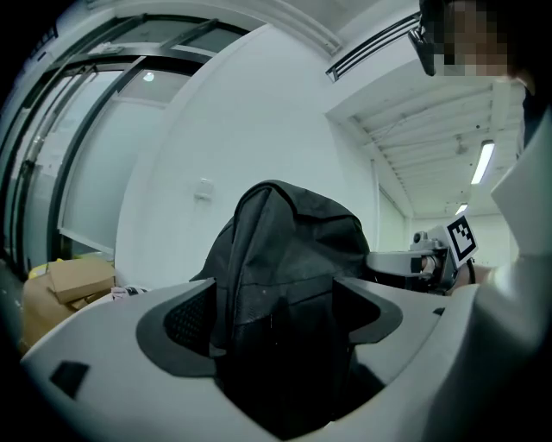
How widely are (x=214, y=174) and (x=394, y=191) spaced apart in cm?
340.3

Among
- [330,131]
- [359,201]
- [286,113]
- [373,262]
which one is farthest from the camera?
[359,201]

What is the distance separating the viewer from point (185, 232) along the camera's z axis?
547mm

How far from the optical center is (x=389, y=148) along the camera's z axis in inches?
61.46

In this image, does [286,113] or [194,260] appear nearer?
[194,260]

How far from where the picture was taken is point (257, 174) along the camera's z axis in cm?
75.0

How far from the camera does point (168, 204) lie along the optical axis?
50.9cm

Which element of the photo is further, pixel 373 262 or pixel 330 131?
pixel 330 131

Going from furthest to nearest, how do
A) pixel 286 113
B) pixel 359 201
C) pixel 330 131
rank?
1. pixel 359 201
2. pixel 330 131
3. pixel 286 113

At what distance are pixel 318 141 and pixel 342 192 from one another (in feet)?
1.77

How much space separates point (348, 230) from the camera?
0.16 meters

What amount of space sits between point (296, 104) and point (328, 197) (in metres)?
0.89

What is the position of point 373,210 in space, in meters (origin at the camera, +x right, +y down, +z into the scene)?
(1.367, -0.146, 1.587)

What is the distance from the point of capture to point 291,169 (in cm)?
87.8

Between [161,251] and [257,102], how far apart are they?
1.12 m

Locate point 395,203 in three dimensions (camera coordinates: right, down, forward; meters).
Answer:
(3.087, -0.451, 2.688)

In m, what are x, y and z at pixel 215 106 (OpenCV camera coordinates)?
(-0.385, -0.713, 0.613)

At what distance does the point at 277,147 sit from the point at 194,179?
57.1cm

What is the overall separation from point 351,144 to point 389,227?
2148 millimetres

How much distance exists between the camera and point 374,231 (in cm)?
155.6

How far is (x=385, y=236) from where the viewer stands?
86.03 inches

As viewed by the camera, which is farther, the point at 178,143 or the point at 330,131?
the point at 330,131

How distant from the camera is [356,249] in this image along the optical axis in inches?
6.20
